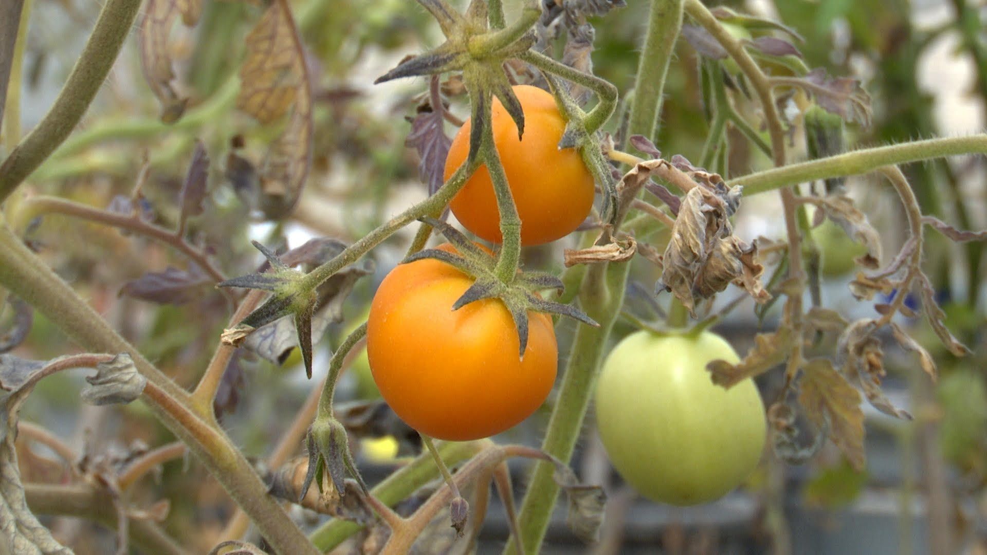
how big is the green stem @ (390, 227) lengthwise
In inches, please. 2.2
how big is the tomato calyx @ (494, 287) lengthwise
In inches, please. 2.1
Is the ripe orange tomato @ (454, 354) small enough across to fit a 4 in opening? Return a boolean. True
